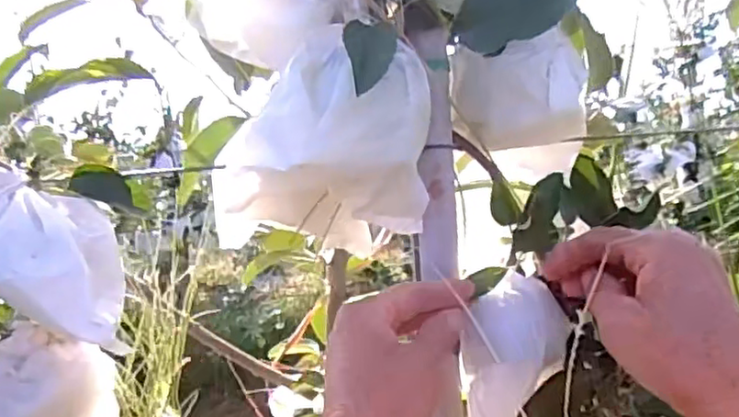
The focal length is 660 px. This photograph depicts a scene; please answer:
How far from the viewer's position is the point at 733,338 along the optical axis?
29.4cm

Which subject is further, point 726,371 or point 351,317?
point 351,317

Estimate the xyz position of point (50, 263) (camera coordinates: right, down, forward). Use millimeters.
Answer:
(-173, 30, 353)

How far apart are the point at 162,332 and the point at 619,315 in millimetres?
354

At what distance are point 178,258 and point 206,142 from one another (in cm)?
12.9

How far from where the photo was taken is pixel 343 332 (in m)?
0.334

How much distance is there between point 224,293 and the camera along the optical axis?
553mm

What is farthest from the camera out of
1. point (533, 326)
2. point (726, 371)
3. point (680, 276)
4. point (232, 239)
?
point (232, 239)

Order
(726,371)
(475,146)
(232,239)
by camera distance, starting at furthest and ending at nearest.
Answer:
(232,239) > (475,146) > (726,371)

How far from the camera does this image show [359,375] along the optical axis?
0.314 metres

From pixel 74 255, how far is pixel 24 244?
0.031m

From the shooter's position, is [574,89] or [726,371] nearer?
[726,371]

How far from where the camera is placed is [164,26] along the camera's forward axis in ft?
1.725

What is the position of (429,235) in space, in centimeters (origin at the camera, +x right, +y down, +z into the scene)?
(3.8, 1.7, 41.7)

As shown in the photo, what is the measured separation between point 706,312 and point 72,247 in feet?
1.054

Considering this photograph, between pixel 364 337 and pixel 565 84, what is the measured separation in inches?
7.99

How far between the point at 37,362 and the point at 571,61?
0.381 metres

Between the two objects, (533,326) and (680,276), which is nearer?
(680,276)

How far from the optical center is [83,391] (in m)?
0.427

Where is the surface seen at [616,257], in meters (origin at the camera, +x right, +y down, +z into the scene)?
(0.127, 0.025, 0.341)

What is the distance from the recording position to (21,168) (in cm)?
38.9

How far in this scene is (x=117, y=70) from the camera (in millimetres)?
402

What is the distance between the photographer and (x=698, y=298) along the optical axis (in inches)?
11.97
